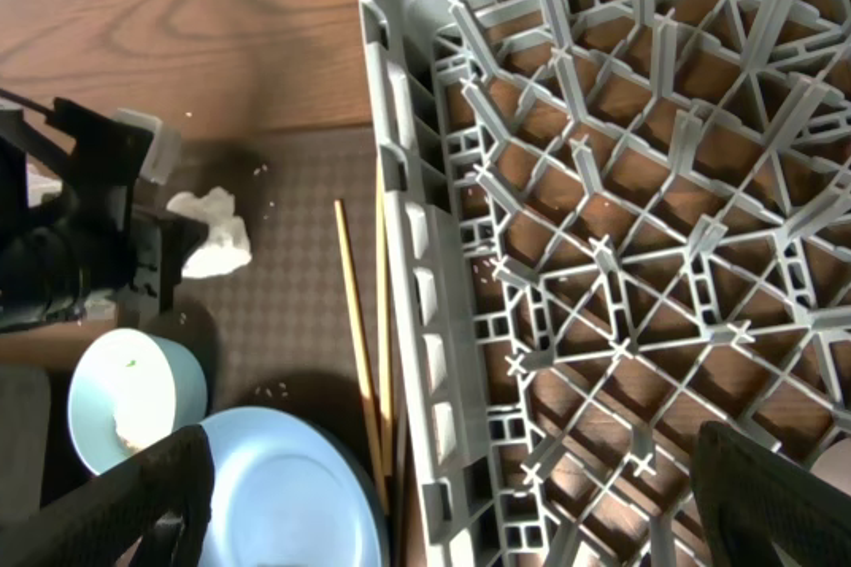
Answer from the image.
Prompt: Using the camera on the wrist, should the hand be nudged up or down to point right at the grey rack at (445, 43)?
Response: Up.

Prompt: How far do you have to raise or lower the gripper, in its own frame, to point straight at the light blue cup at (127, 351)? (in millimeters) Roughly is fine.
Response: Down by 164 millimetres.

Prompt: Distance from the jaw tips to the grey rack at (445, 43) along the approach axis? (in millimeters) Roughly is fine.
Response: 349 millimetres.

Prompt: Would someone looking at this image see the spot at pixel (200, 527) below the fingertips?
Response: Yes.

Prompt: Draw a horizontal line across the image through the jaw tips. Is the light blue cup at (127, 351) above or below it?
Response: Above.

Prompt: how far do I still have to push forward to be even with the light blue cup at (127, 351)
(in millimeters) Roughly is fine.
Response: 292 millimetres.

